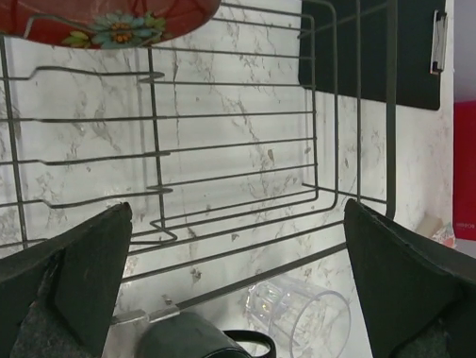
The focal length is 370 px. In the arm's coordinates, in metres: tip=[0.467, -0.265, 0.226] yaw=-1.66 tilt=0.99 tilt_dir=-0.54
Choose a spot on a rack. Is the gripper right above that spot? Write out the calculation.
Rack: pixel (14, 187)
Where the gripper would land: (107, 182)
Offset right in the image ~ -0.071 m
Offset up in the image ~ 0.000 m
Image right, in the arm's axes = (cos(yaw), sin(yaw)) = (cos(-1.66), sin(-1.66)) = (-0.089, -0.996)
Image up, in the arm's axes = (-sin(yaw), cos(yaw)) = (0.996, -0.089)
Move = offset right * image right + offset up * image up = -0.071 * (-0.089, -0.996) + 0.000 * (0.996, -0.089) = (0.006, 0.071) m
Target = tip + move = (0.467, -0.265) + (0.006, 0.071) = (0.473, -0.194) m
Distance to move = sqrt(0.006**2 + 0.071**2) = 0.071 m
Lined up (within 0.02 m)? 0.071 >= 0.02, so no
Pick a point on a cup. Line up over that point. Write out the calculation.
Cup: pixel (184, 353)
Where the gripper would land: (107, 182)
Offset right in the image ~ 0.043 m
Offset up in the image ~ -0.140 m
Image right, in the arm's axes = (cos(yaw), sin(yaw)) = (cos(-1.66), sin(-1.66)) = (-0.089, -0.996)
Image up, in the arm's axes = (-sin(yaw), cos(yaw)) = (0.996, -0.089)
Move = offset right * image right + offset up * image up = 0.043 * (-0.089, -0.996) + (-0.140) * (0.996, -0.089) = (-0.143, -0.030) m
Target = tip + move = (0.467, -0.265) + (-0.143, -0.030) = (0.324, -0.295) m
Distance to move = sqrt((-0.143)**2 + (-0.030)**2) = 0.146 m
Lined up before the move (within 0.02 m)? 0.146 >= 0.02, so no
